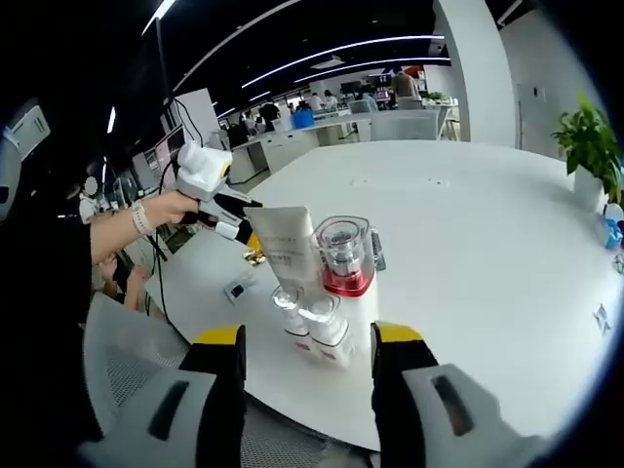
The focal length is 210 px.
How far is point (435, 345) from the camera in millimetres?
182

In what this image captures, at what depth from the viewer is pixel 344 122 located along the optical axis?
7.332 feet

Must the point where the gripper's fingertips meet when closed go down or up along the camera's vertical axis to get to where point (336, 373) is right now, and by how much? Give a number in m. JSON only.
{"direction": "down", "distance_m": 0.105}

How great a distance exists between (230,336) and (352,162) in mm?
795

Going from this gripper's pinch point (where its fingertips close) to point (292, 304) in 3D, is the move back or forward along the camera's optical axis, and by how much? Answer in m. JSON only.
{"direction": "forward", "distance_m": 0.025}

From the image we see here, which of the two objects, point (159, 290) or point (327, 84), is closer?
point (159, 290)

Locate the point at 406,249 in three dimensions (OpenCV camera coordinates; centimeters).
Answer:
(16.6, 2.6, 32.7)

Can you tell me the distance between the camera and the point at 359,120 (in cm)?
210.2

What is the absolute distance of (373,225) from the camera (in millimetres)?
405

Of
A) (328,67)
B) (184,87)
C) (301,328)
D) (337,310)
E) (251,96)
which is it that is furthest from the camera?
(251,96)

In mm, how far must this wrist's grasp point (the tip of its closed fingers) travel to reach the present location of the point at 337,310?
17

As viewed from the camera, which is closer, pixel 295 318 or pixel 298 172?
pixel 295 318

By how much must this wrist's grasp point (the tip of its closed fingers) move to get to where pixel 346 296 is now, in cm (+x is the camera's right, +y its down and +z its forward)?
(1.6, -0.9, 1.8)

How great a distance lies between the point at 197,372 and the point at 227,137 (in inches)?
156.65

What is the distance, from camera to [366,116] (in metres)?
2.33

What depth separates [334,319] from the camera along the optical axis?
14.2 centimetres

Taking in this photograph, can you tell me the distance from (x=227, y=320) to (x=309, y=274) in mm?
223

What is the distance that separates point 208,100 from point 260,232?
5.10m

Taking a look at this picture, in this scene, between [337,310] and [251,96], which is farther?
[251,96]

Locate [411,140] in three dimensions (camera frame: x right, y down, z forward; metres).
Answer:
(0.528, -0.482, 0.892)

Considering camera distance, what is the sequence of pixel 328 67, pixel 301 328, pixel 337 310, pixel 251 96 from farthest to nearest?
pixel 251 96 > pixel 328 67 > pixel 301 328 > pixel 337 310

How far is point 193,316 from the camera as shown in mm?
323

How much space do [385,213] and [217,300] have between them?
0.39 m

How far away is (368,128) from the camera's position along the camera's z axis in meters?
2.06

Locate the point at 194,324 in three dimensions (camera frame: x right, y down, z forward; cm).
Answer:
(-21.1, 16.5, 30.7)

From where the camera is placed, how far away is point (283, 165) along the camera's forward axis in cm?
296.1

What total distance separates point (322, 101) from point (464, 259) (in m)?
5.31
